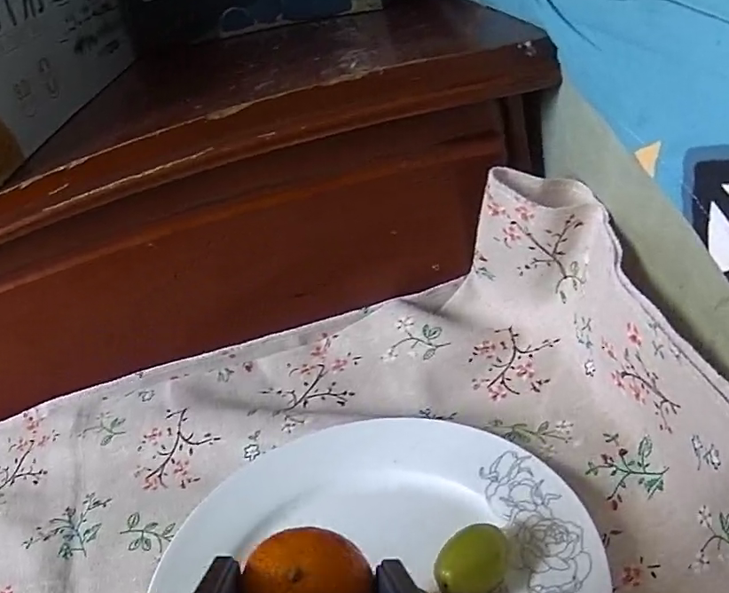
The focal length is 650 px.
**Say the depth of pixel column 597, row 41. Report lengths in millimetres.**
272 millimetres from the camera.

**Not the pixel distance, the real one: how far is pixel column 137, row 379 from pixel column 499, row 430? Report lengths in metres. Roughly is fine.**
I get 0.24 metres.

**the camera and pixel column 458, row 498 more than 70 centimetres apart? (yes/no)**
No

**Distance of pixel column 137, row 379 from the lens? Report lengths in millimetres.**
Roughly 418 millimetres from the viewpoint.

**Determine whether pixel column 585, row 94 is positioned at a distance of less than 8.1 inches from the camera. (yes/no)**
No

